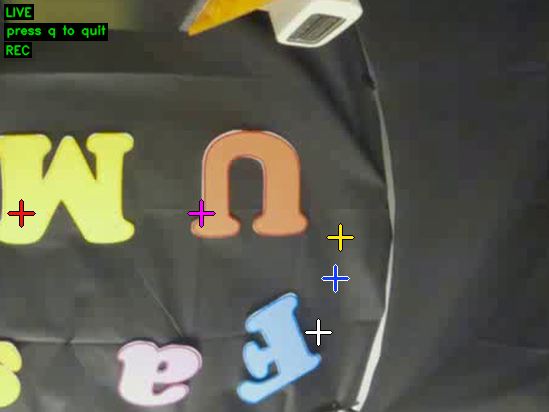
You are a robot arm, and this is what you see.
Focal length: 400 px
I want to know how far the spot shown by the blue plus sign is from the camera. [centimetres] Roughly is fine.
Approximately 119 centimeters.
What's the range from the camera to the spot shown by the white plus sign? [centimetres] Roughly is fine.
Approximately 122 centimeters.
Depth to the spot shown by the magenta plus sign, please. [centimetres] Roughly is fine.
Approximately 99 centimeters.
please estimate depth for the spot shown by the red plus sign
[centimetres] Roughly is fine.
Approximately 79 centimeters.
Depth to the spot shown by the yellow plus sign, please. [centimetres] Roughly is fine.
Approximately 117 centimeters.
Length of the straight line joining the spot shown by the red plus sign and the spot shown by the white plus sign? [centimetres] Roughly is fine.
Approximately 97 centimeters.
